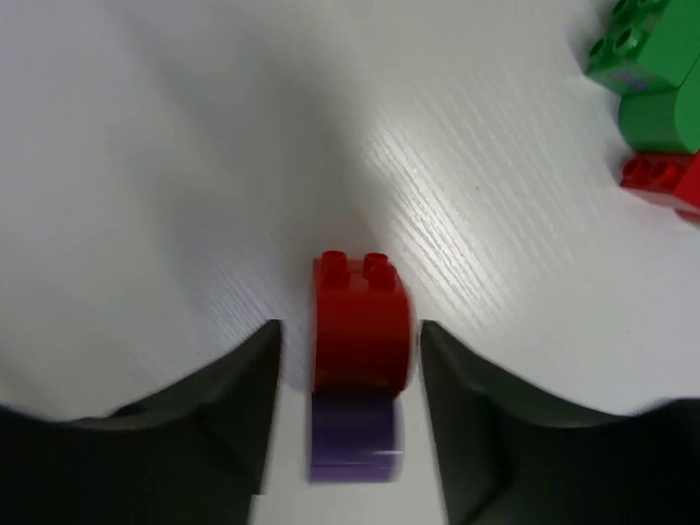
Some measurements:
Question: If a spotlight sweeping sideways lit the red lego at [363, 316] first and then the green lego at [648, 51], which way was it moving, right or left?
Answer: Right

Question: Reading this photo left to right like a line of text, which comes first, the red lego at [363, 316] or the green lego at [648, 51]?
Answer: The red lego

